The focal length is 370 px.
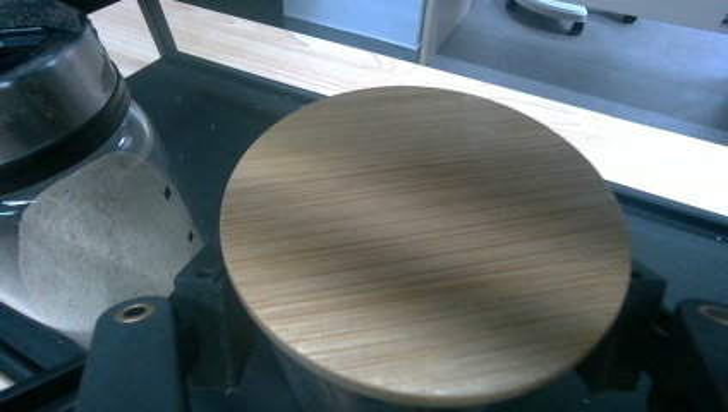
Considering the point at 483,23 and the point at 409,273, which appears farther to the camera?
the point at 483,23

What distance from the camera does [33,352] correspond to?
5.06 inches

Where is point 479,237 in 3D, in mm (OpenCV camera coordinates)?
(22, 6, 69)

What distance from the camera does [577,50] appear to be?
1.57m

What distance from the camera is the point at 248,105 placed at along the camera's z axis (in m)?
0.23

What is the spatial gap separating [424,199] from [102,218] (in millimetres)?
72

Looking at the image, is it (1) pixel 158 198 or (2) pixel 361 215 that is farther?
(1) pixel 158 198

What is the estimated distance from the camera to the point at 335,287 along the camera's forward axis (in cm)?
6.3

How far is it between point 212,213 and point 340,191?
11.4 centimetres

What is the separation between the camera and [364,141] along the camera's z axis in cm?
8.6

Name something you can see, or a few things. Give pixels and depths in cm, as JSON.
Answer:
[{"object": "wooden-lidded jar", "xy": [424, 239], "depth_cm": 6.9}]

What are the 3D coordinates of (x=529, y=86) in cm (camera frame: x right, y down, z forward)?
(61.8, -44.5, 138.5)

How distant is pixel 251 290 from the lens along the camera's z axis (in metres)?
0.06

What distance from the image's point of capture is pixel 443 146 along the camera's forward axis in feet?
0.28

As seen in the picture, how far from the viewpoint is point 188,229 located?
0.11m

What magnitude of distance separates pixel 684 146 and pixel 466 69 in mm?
1342

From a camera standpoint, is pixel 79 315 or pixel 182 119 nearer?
pixel 79 315
